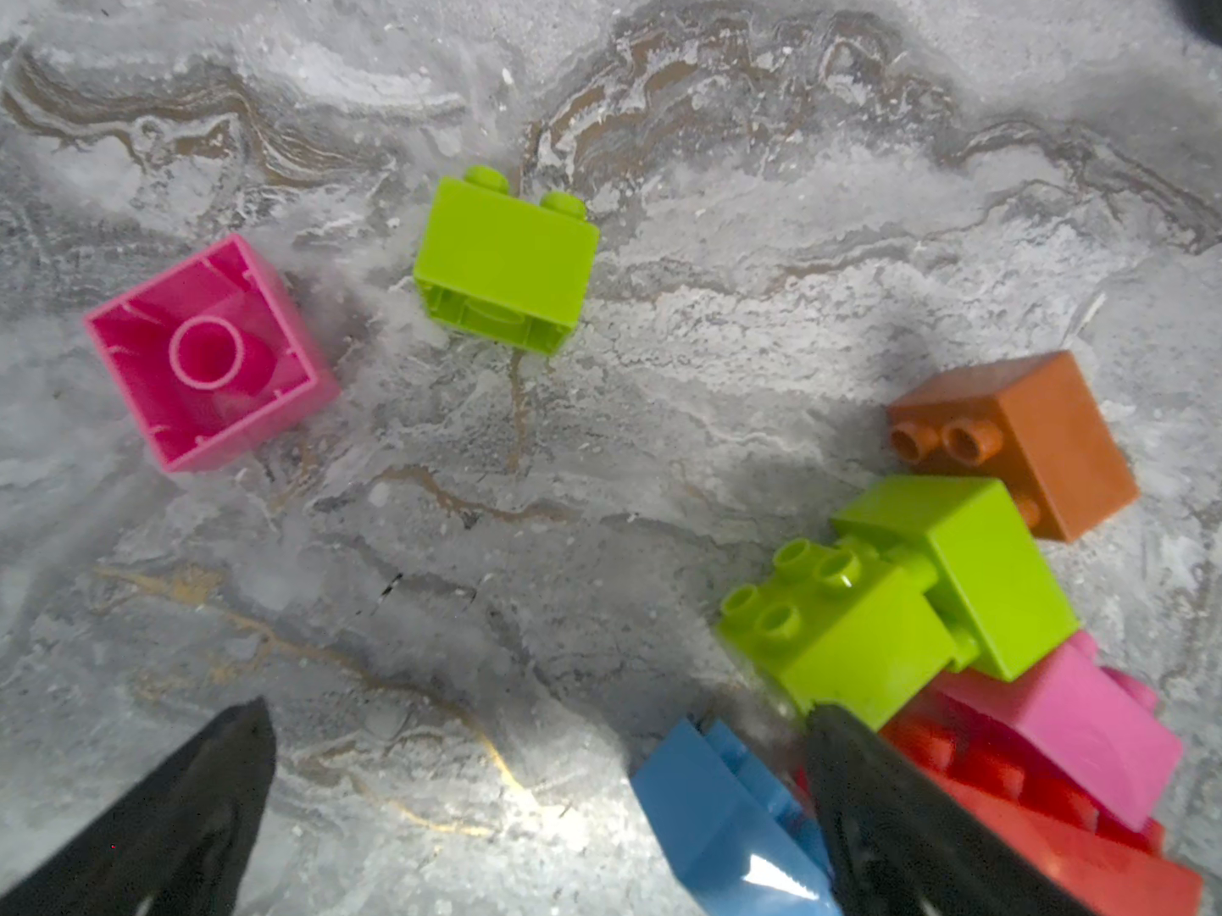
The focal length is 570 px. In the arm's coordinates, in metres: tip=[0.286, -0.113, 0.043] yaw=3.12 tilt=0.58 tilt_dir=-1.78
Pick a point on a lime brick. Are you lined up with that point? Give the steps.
Lime brick: at (507, 253)
Going straight down, the gripper lands at: (517, 669)
Error right in the image ≈ -0.005 m
Error up in the image ≈ 0.080 m
Image right, in the arm's axes = (cos(yaw), sin(yaw)) = (cos(3.12), sin(3.12)) = (-1.000, 0.022)
Image up, in the arm's axes = (-sin(yaw), cos(yaw)) = (-0.022, -1.000)
Move = error right * image right + error up * image up = -0.005 * (-1.000, 0.022) + 0.080 * (-0.022, -1.000) = (0.003, -0.080) m
Target = tip + move = (0.286, -0.113) + (0.003, -0.080) = (0.289, -0.193) m
Distance to move = sqrt(0.003^2 + (-0.080)^2) = 0.080 m
Lined up (within 0.02 m)? 0.080 >= 0.02, so no
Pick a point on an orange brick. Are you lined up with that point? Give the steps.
Orange brick: at (1003, 419)
Going straight down, the gripper lands at: (517, 669)
Error right in the image ≈ 0.094 m
Error up in the image ≈ 0.052 m
Image right, in the arm's axes = (cos(yaw), sin(yaw)) = (cos(3.12), sin(3.12)) = (-1.000, 0.022)
Image up, in the arm's axes = (-sin(yaw), cos(yaw)) = (-0.022, -1.000)
Move = error right * image right + error up * image up = 0.094 * (-1.000, 0.022) + 0.052 * (-0.022, -1.000) = (-0.095, -0.050) m
Target = tip + move = (0.286, -0.113) + (-0.095, -0.050) = (0.191, -0.163) m
Distance to move = sqrt((-0.095)^2 + (-0.050)^2) = 0.107 m
Lined up (within 0.02 m)? 0.107 >= 0.02, so no
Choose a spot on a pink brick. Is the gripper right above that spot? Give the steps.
Pink brick: at (207, 349)
Going straight down, the gripper lands at: (517, 669)
Error right in the image ≈ -0.062 m
Error up in the image ≈ 0.065 m
Image right, in the arm's axes = (cos(yaw), sin(yaw)) = (cos(3.12), sin(3.12)) = (-1.000, 0.022)
Image up, in the arm's axes = (-sin(yaw), cos(yaw)) = (-0.022, -1.000)
Move = error right * image right + error up * image up = -0.062 * (-1.000, 0.022) + 0.065 * (-0.022, -1.000) = (0.061, -0.066) m
Target = tip + move = (0.286, -0.113) + (0.061, -0.066) = (0.347, -0.179) m
Distance to move = sqrt(0.061^2 + (-0.066)^2) = 0.090 m
Lined up (within 0.02 m)? 0.090 >= 0.02, so no
